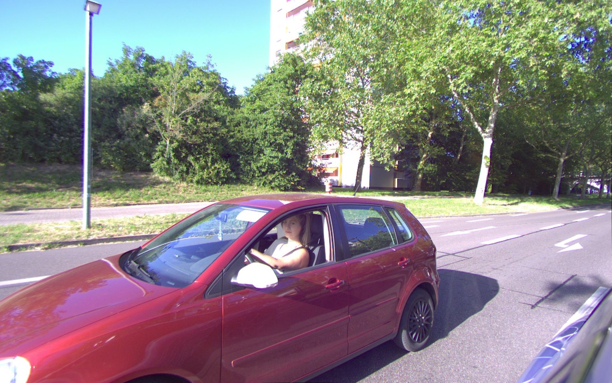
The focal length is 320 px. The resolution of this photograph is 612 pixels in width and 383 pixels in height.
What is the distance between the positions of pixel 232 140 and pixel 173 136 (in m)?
3.85

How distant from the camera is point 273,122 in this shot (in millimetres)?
22644

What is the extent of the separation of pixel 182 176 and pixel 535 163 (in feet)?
171

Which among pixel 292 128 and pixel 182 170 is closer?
pixel 182 170

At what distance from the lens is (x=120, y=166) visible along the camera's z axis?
1830 centimetres

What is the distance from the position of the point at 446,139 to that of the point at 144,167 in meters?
36.3

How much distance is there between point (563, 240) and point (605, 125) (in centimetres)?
3180

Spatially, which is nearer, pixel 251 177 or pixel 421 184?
pixel 251 177

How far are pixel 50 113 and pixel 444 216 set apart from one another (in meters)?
22.7

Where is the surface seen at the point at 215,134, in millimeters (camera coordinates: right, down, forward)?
(-5912, -3488, 21685)

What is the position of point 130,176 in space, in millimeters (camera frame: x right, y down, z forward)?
(-9856, -596, 18211)

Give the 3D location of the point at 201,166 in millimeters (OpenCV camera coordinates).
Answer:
(-6425, -1332, 20285)

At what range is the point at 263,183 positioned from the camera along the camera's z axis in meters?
22.2

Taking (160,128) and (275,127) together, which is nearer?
(160,128)

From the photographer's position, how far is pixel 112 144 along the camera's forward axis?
18.5 meters

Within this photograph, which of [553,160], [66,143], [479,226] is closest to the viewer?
[479,226]

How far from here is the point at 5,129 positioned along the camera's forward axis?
54.4ft

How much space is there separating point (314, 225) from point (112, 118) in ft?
70.4

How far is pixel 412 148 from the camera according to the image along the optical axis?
41.5 m

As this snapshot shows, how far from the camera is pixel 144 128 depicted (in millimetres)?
20609

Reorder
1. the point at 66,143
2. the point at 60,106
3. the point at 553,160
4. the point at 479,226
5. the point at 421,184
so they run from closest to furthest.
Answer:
1. the point at 479,226
2. the point at 66,143
3. the point at 60,106
4. the point at 421,184
5. the point at 553,160

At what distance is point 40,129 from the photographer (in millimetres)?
17362

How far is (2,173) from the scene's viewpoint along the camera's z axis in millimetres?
15695
